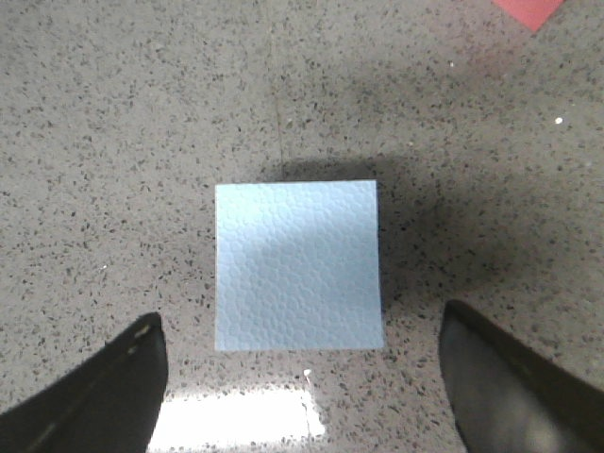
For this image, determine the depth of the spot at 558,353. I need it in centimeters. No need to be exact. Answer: It's about 22 cm away.
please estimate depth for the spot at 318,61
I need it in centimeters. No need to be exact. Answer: Around 24 cm.
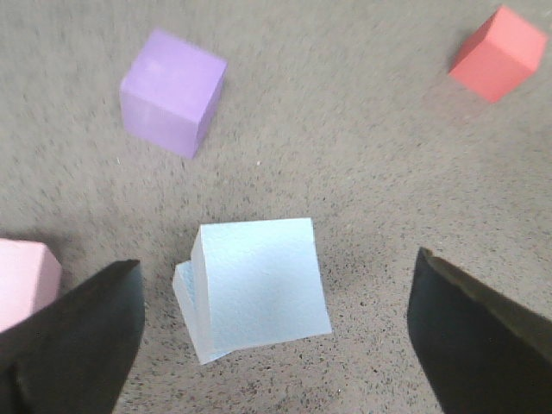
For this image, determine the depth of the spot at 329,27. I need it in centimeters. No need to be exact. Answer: It's about 46 cm away.
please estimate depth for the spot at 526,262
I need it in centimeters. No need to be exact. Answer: Around 41 cm.
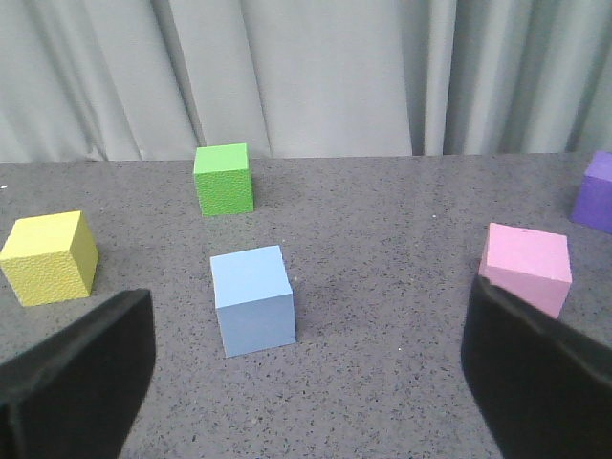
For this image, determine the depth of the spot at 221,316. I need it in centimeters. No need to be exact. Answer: It's about 36 cm away.
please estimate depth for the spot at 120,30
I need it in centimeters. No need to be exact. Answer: Around 56 cm.
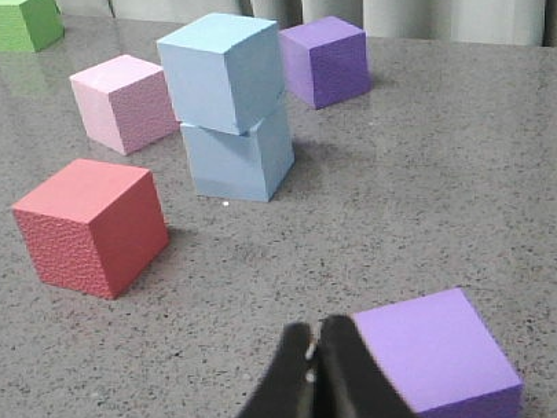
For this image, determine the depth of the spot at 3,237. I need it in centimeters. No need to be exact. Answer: It's about 51 cm away.
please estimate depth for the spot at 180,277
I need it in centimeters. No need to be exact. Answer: Around 44 cm.
